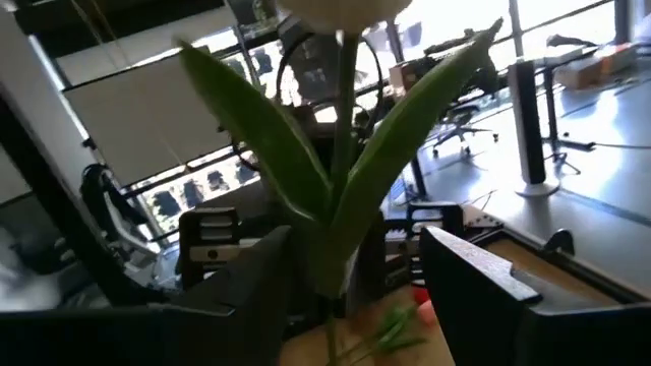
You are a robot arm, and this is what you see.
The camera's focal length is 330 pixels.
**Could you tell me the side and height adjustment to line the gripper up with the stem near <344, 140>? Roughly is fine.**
Left 0.01 metres and up 0.03 metres.

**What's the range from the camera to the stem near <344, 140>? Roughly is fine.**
Around 0.10 metres.

